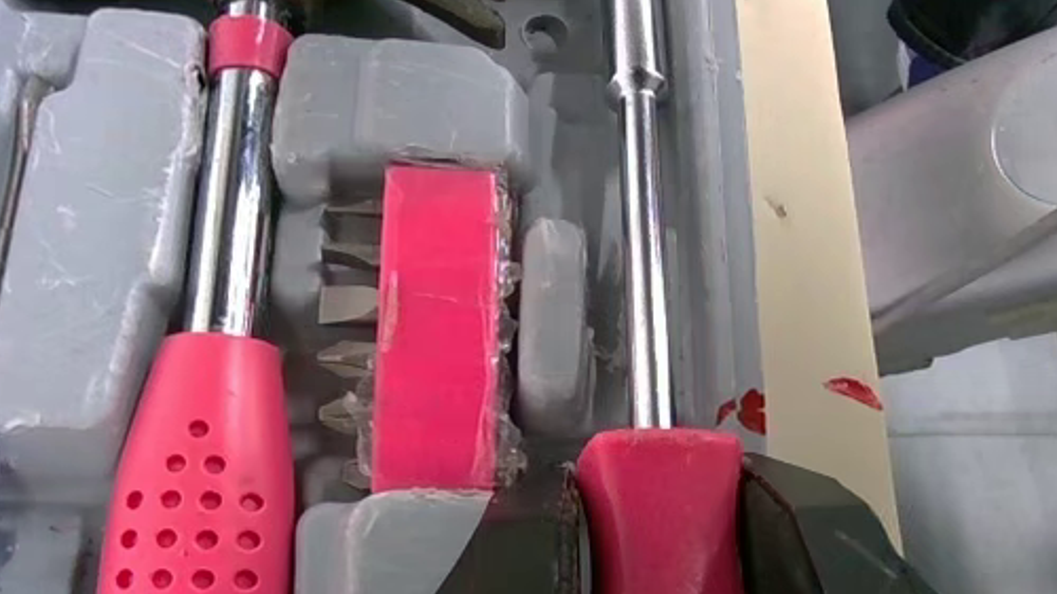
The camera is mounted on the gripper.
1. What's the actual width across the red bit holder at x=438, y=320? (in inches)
Something like 0.6 inches.
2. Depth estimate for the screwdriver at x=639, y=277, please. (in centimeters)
Estimated at 11.7 centimeters.
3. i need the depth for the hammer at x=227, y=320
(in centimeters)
Looks like 10.9 centimeters.
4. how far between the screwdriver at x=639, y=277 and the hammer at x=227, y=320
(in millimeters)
Roughly 56 millimeters.
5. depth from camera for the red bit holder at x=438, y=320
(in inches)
The camera is 4.3 inches from the red bit holder at x=438, y=320.
